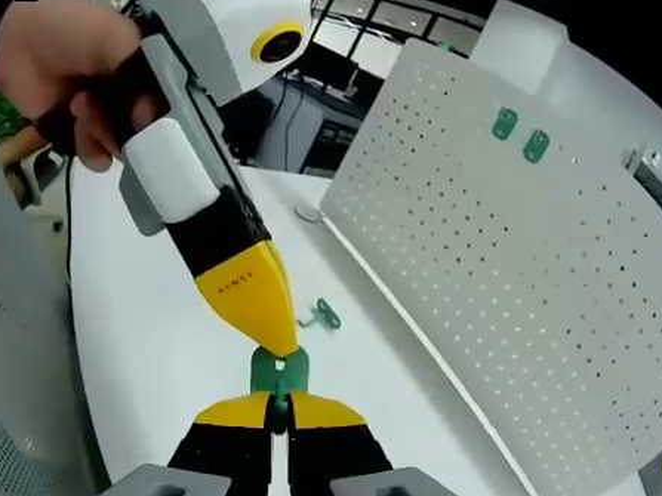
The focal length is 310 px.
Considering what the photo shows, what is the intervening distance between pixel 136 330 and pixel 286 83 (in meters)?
2.486

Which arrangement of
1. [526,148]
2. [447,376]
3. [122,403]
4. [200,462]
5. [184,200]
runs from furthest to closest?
1. [447,376]
2. [526,148]
3. [122,403]
4. [184,200]
5. [200,462]

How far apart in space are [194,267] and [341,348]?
29.0cm

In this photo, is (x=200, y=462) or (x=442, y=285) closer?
(x=200, y=462)

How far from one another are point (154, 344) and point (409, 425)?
28.7 cm

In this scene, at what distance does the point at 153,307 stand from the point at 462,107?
45.9 cm

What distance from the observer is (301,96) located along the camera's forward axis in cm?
218.4

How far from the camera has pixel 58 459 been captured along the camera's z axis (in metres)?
0.115

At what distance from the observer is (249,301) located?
105 mm

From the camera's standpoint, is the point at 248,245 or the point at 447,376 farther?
the point at 447,376

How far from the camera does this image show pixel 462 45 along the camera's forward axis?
2.910 meters

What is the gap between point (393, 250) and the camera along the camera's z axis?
484 millimetres

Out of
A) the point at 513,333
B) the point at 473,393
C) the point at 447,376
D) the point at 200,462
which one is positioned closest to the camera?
the point at 200,462

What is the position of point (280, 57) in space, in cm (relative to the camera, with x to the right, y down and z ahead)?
(-2.1, -9.1, 12.8)

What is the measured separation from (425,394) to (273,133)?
7.926 feet

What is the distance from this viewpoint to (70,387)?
166 mm

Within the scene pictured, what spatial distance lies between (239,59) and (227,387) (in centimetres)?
25.2

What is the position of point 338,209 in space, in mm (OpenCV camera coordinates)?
(14, -69, 560)

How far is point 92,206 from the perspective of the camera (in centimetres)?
31.6

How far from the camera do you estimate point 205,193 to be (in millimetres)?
90

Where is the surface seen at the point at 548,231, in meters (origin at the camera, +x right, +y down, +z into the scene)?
(0.269, -0.019, 0.316)

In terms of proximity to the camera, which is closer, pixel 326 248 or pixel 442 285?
pixel 442 285

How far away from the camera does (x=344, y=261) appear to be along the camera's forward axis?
512 millimetres
